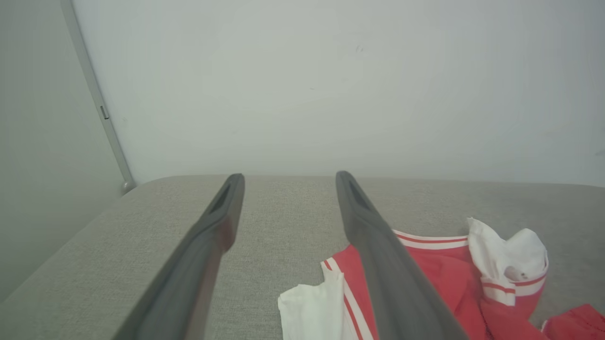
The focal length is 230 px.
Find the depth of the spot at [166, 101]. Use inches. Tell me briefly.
Looking through the camera, the spot at [166, 101] is about 23.5in away.
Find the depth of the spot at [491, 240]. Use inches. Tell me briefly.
Looking through the camera, the spot at [491, 240] is about 10.0in away.
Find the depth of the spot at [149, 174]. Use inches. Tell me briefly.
Looking through the camera, the spot at [149, 174] is about 27.6in away.
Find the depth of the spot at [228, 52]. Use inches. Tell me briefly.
Looking through the camera, the spot at [228, 52] is about 21.4in away.
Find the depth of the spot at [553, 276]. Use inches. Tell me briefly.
Looking through the camera, the spot at [553, 276] is about 10.3in away.
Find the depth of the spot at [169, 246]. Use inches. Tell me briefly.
Looking through the camera, the spot at [169, 246] is about 12.3in away.
